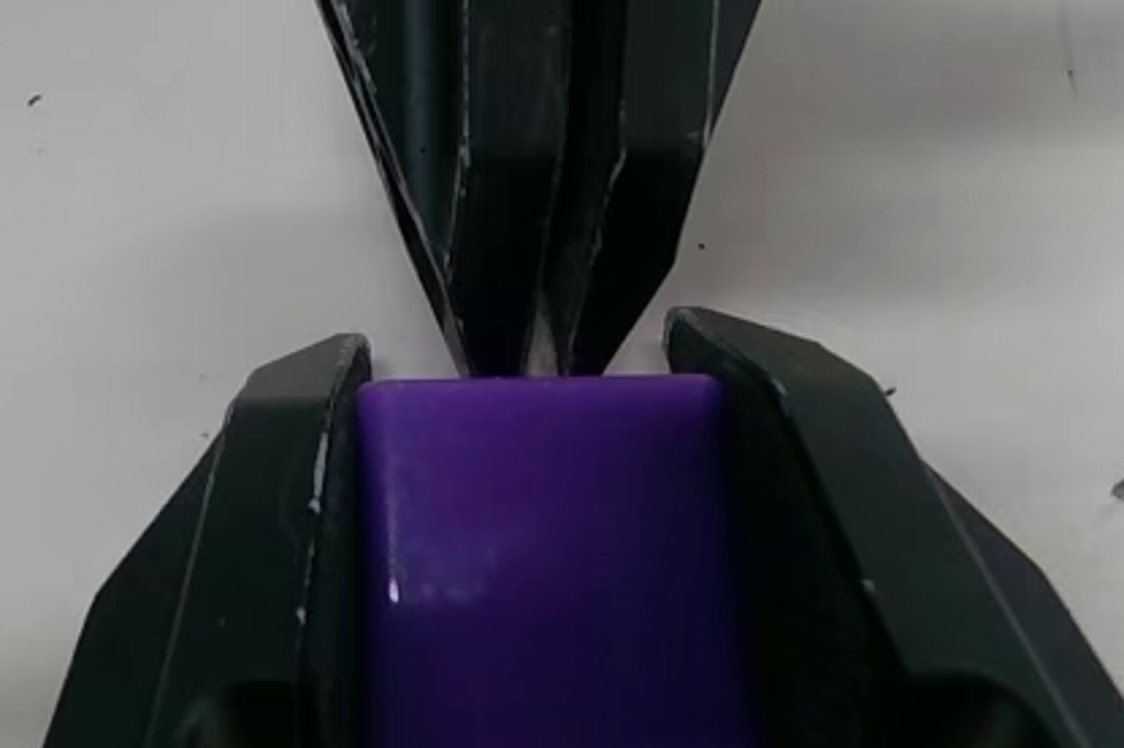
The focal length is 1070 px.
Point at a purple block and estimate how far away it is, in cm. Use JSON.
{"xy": [548, 584], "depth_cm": 7.5}
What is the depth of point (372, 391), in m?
0.082
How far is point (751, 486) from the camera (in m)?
0.075
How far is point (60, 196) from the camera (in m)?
0.112
